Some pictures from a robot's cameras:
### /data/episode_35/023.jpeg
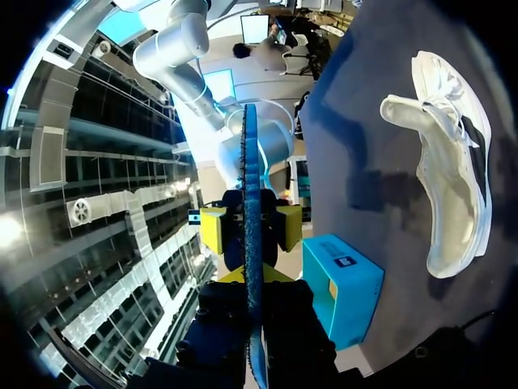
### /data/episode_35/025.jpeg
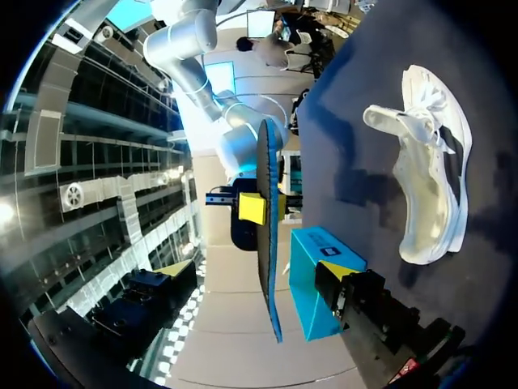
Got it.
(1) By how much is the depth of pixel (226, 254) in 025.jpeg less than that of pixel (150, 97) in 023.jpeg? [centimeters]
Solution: 195.3
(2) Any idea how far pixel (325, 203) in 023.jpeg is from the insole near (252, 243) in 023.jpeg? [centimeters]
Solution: 72.2
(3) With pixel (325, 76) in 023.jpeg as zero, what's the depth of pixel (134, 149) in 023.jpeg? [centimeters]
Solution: 399.6
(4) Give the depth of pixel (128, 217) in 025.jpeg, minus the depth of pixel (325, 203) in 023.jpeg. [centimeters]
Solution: 314.1
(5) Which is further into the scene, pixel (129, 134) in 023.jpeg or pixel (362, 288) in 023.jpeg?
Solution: pixel (129, 134) in 023.jpeg
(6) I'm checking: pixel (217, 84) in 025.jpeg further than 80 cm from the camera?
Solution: Yes
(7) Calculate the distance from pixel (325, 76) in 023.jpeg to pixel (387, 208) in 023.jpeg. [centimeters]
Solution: 49.7
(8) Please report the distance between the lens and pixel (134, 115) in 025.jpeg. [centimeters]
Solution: 403.6
